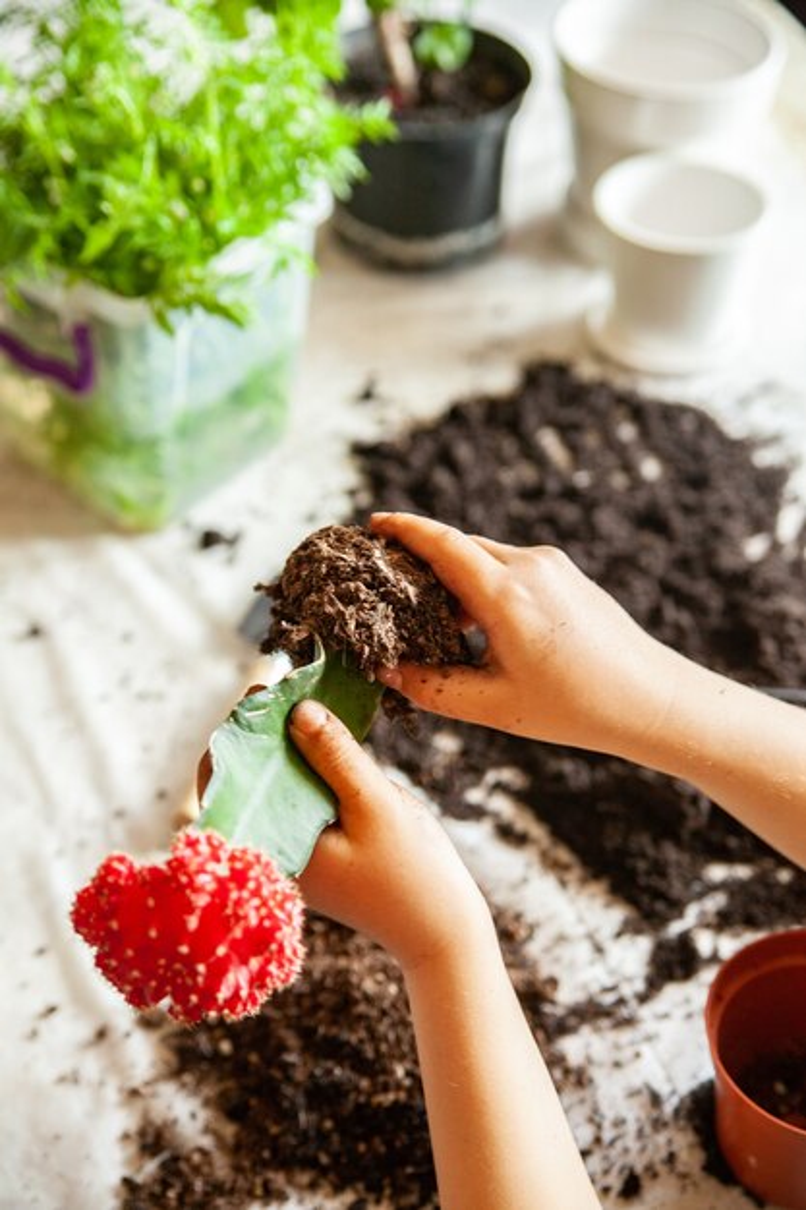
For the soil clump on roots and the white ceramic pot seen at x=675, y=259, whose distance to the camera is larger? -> The white ceramic pot sits farther back.
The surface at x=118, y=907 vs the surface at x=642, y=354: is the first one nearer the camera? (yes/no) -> Yes.
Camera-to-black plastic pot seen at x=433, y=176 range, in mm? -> I'd estimate 1182 millimetres.
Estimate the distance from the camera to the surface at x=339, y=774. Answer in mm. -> Close to 761 millimetres.
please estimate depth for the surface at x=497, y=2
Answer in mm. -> That's 1394 millimetres.
